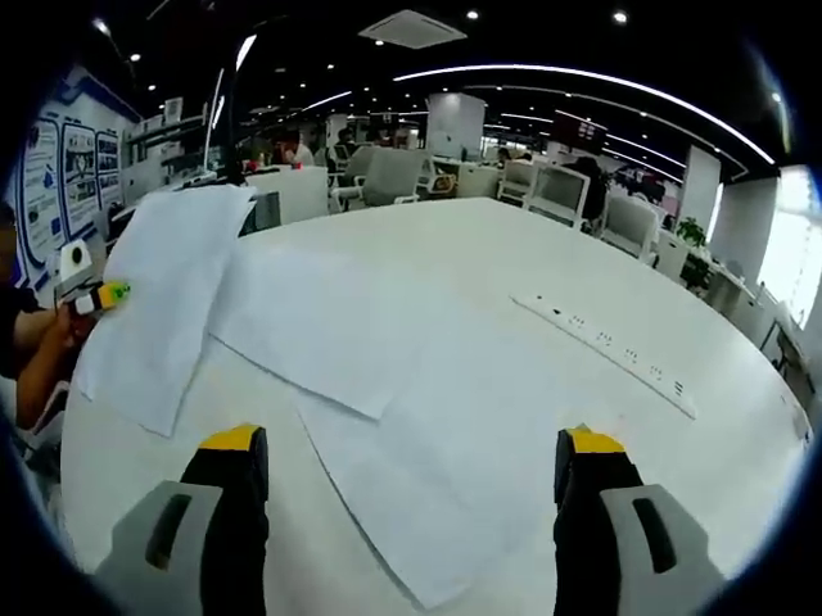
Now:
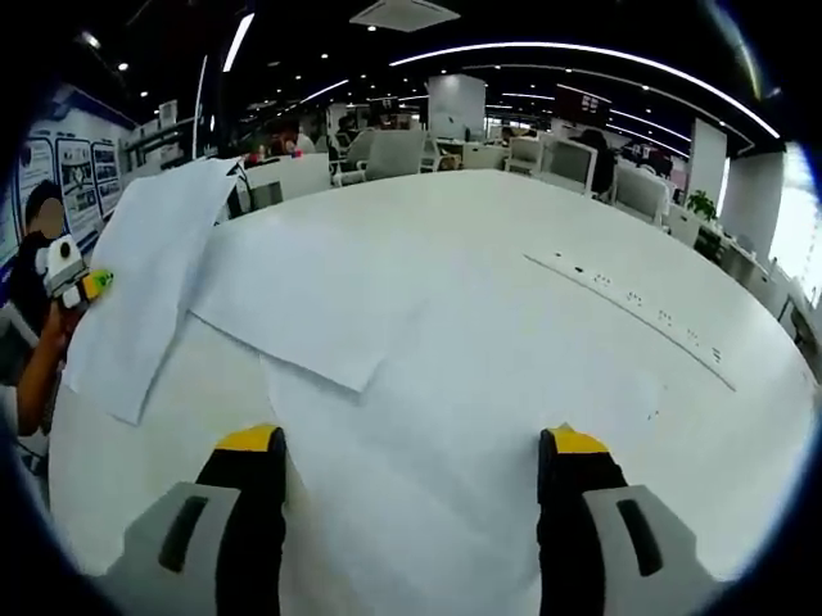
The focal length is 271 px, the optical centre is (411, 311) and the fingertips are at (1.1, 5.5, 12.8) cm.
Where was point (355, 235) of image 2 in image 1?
[361, 269]
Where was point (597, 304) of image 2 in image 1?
[571, 345]
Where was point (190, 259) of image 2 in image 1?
[212, 284]
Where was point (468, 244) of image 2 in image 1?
[462, 284]
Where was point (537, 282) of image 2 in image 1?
[519, 325]
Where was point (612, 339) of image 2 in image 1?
[578, 376]
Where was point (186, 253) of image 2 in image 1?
[209, 277]
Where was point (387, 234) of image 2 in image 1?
[390, 270]
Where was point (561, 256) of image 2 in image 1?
[542, 298]
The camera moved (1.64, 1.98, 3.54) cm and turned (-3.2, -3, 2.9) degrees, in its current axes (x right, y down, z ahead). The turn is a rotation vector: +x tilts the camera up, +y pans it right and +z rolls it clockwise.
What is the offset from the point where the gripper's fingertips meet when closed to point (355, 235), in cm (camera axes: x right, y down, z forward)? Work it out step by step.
Same point in image 1: (361, 269)
Lens distortion: too large to triangulate
Depth by eye ≈ 30.7 cm
Right of the camera ≈ -6.7 cm
Down from the camera ≈ -9.0 cm
From the fingertips = (right, down, depth) - fingertips = (-6.7, -9.0, 30.7) - (1.1, 5.5, 12.8) = (-7.8, -14.5, 17.9) cm
Would the fingertips close on that exact spot? no
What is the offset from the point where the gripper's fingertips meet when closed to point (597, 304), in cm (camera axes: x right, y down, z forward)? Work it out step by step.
Same point in image 1: (571, 345)
Lens distortion: too large to triangulate
Depth by eye ≈ 20.0 cm
Right of the camera ≈ 16.6 cm
Down from the camera ≈ -0.6 cm
From the fingertips = (right, down, depth) - fingertips = (16.6, -0.6, 20.0) - (1.1, 5.5, 12.8) = (15.5, -6.1, 7.2) cm
Would the fingertips close on that exact spot? no
